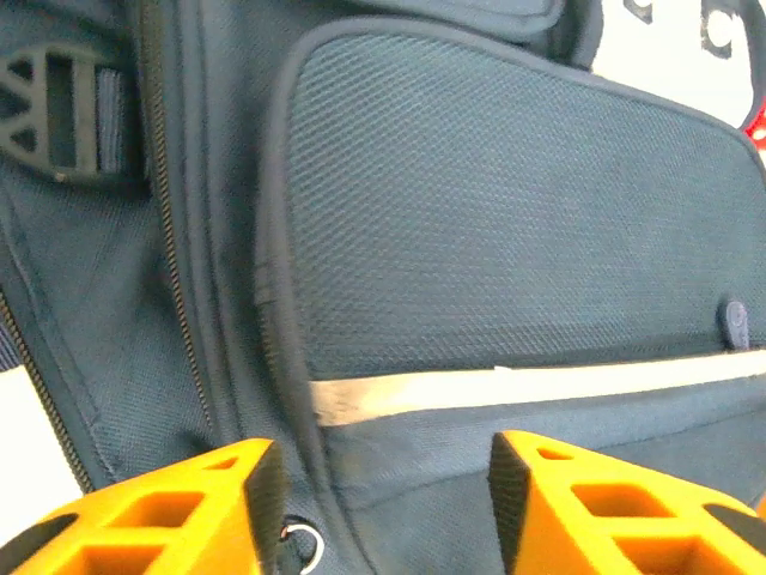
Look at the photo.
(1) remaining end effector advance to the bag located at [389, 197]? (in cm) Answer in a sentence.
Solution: The along-axis distance from the fingertips to the bag located at [389, 197] works out to 5 centimeters.
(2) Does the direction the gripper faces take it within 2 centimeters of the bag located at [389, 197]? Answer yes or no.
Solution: No.
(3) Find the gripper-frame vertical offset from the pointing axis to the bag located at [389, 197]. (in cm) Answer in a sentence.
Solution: The gripper's vertical error to the bag located at [389, 197], expressed in its own frame, is 4 centimeters up.
